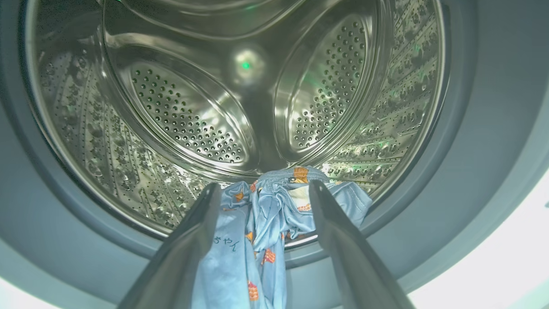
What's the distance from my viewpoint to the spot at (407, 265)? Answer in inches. Roughly 6.1 inches.
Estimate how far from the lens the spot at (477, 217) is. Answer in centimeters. Looks like 11.8 centimeters.
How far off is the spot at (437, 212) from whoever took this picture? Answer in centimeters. Estimated at 14.3 centimeters.
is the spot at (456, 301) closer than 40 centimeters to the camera Yes
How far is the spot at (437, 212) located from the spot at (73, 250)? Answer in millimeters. It comes to 271 millimeters.
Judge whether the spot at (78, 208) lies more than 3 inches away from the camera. Yes
